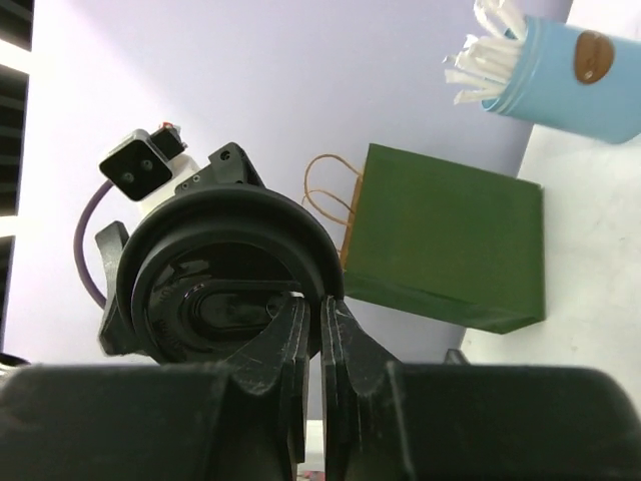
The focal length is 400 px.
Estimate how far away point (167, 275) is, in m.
0.140
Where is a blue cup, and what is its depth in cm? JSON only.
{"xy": [544, 92], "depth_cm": 40.9}
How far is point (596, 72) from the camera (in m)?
0.392
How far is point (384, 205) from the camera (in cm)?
54.6
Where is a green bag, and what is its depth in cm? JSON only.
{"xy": [444, 245], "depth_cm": 53.1}
